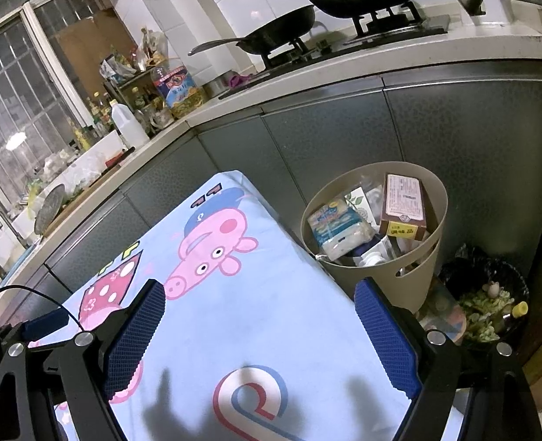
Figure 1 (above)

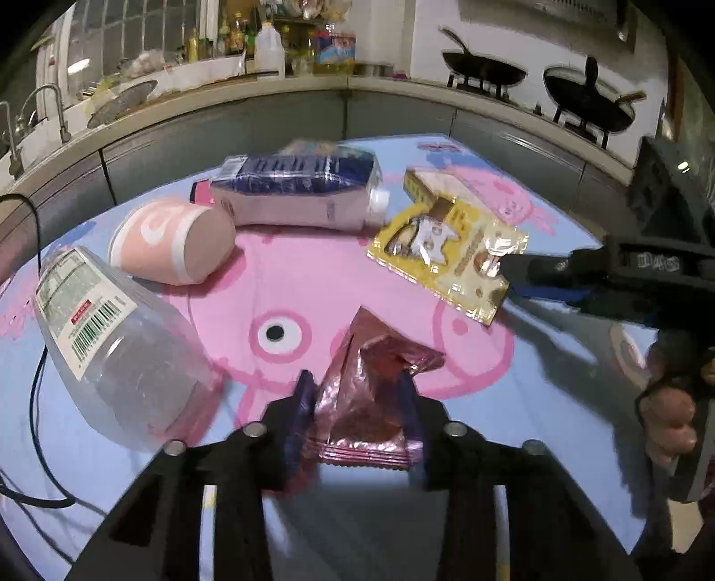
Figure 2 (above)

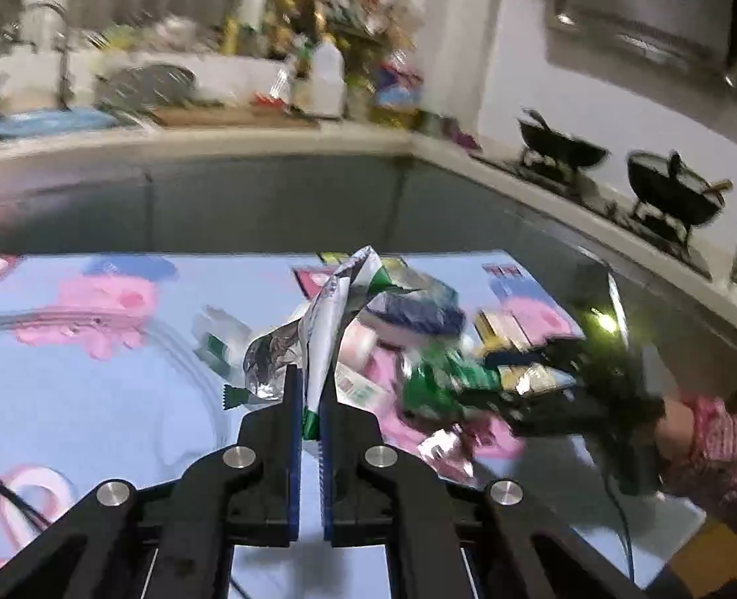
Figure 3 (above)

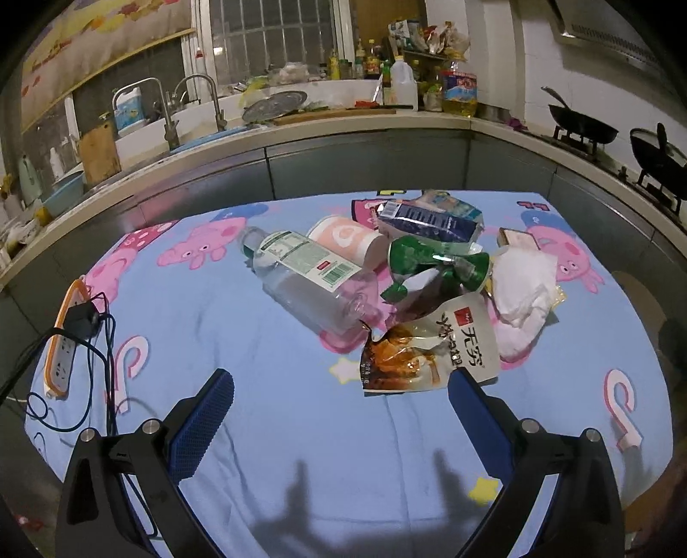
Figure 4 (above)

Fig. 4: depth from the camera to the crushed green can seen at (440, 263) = 0.22 meters.
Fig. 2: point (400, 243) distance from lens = 0.19 meters.
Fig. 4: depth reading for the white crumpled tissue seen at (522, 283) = 0.23 meters.
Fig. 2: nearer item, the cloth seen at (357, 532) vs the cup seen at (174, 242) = The cloth.
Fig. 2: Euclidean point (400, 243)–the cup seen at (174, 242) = 0.15 meters.
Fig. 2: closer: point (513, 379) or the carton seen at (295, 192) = Point (513, 379).
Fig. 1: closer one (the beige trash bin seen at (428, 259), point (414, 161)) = The beige trash bin seen at (428, 259).
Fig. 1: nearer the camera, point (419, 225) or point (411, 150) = Point (419, 225).
